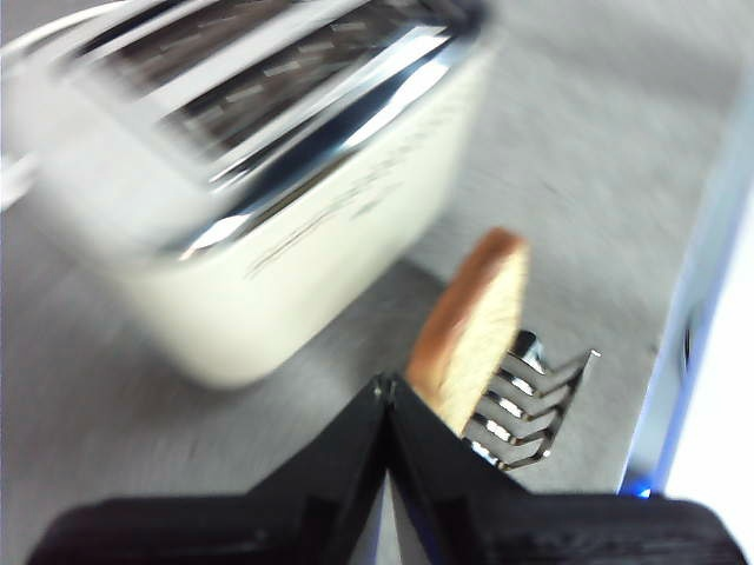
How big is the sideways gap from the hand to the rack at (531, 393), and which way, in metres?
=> For the rack at (531, 393): 0.103 m to the right.
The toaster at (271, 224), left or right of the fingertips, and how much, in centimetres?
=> Roughly 5.2 cm to the left for the toaster at (271, 224).
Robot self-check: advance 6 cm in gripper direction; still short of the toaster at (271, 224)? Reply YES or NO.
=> YES
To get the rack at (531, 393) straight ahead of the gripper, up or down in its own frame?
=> To aim directly at the rack at (531, 393), the end effector must shift, in its own frame, down.
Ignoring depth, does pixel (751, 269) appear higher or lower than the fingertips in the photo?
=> In the photo, pixel (751, 269) appears higher than the fingertips.
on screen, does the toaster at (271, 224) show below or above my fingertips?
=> The toaster at (271, 224) appears above the fingertips in the photo.
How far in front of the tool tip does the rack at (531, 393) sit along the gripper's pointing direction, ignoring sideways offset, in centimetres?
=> 22.4 cm along the approach axis.
